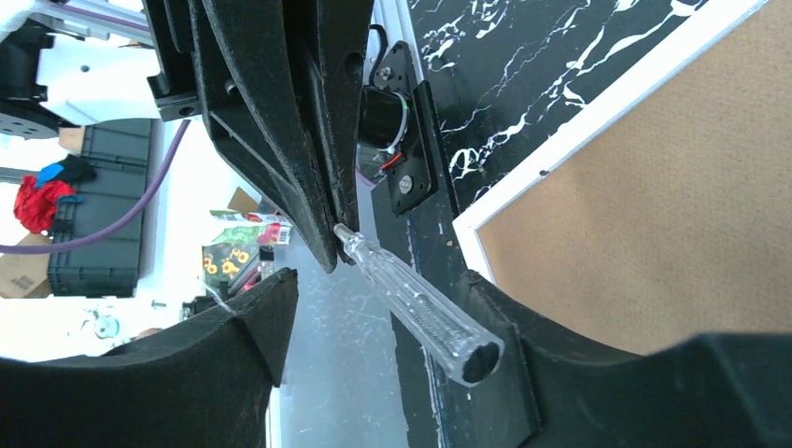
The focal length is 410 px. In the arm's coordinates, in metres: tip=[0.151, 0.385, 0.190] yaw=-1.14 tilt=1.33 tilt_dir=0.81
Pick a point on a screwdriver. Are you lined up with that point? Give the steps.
Screwdriver: at (466, 349)
Spot straight below the gripper: (597, 294)
Error right in the image ~ 0.066 m, after correcting for the viewing angle (in raw pixels, the point is left of the landing spot)
Error up in the image ~ -0.024 m
Image right, in the arm's axes = (cos(yaw), sin(yaw)) = (cos(-1.14), sin(-1.14)) = (0.418, -0.909)
Image up, in the arm's axes = (-sin(yaw), cos(yaw)) = (0.909, 0.418)
Move = error right * image right + error up * image up = 0.066 * (0.418, -0.909) + (-0.024) * (0.909, 0.418) = (0.006, -0.070) m
Goal = tip + move = (0.151, 0.385) + (0.006, -0.070) = (0.157, 0.315) m
Distance to move = sqrt(0.006**2 + (-0.070)**2) = 0.070 m
Lined up (within 0.02 m)? 0.070 >= 0.02, so no
